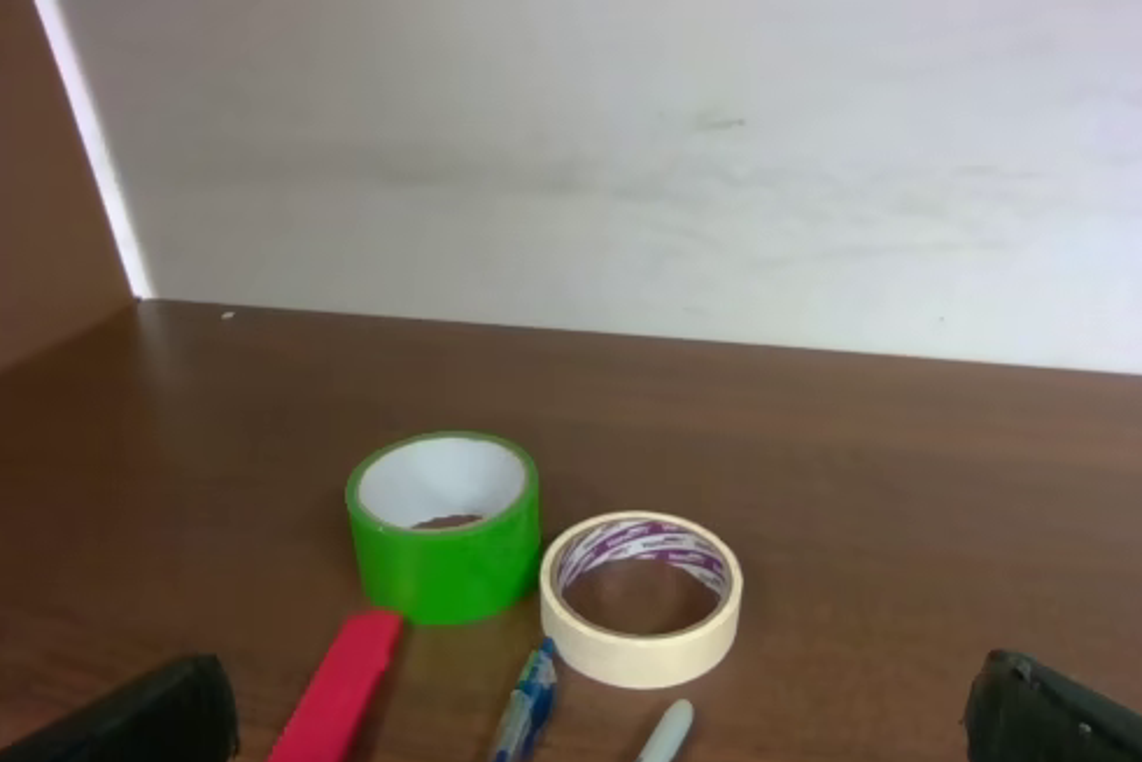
### Would denying that the green tape roll located at <446, 569> is to the left of the white tape roll located at <642, 662> be a mistake?
Yes

### To line the green tape roll located at <446, 569> up horizontally with the white tape roll located at <642, 662> in the image, which way should it slide, left or right?
Right

